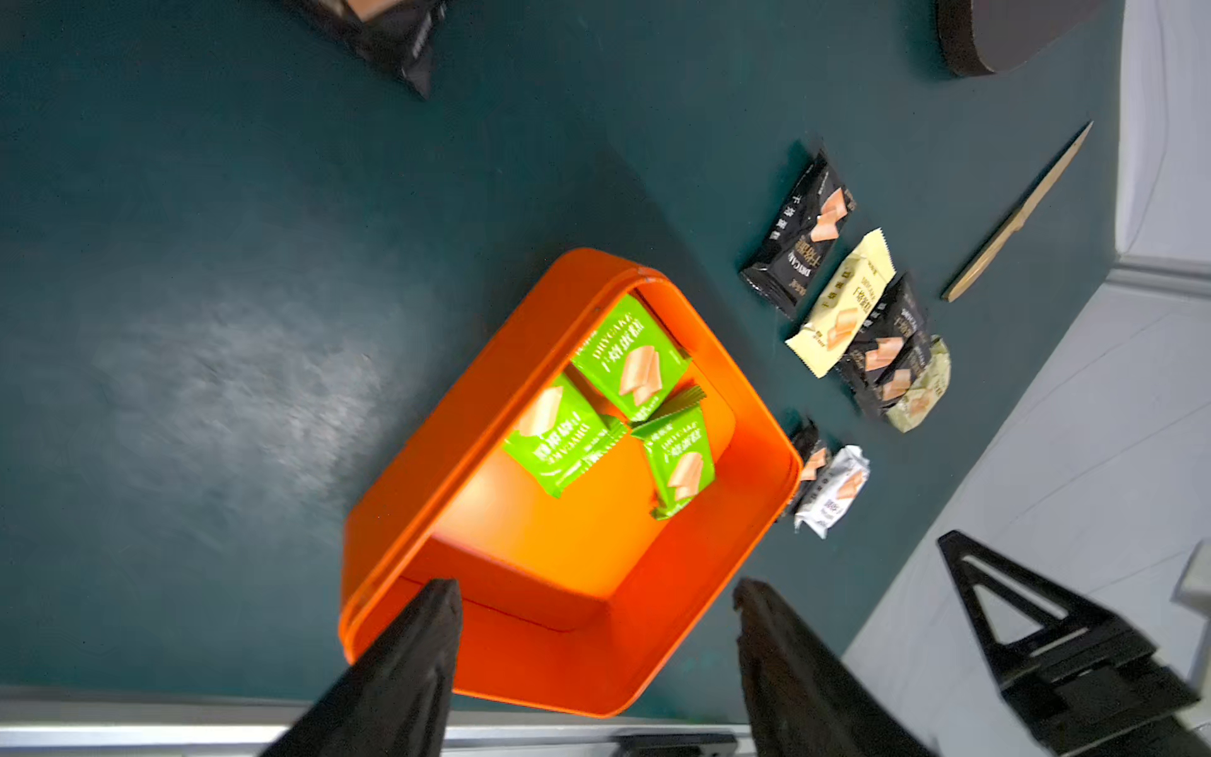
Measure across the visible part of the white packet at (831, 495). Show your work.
Actual size ≈ 7.5 cm
Opposite edges: (809, 526), (862, 454)
Size in the image = sqrt((862 - 809)^2 + (526 - 454)^2) = 89 px
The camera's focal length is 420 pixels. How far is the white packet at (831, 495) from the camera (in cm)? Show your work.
Depth = focal length * actual size / size in the image = 420 * 7.5 / 89 = 35.4 cm
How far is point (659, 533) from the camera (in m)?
0.289
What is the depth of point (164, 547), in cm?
16.4
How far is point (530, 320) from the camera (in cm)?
18.1
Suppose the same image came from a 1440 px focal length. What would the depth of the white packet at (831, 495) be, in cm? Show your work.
Depth = focal length * actual size / size in the image = 1440 * 7.5 / 89 = 121.3 cm
